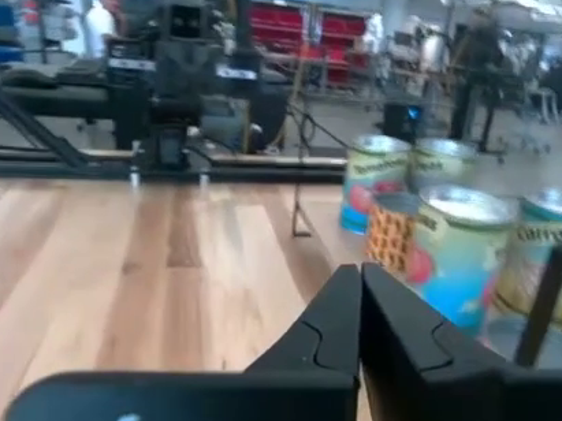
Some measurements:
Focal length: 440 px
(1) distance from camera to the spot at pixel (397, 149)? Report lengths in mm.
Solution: 472
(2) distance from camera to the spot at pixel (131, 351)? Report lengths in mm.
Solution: 359
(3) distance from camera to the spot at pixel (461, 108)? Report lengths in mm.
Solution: 4450
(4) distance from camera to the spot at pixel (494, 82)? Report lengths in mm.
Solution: 4369
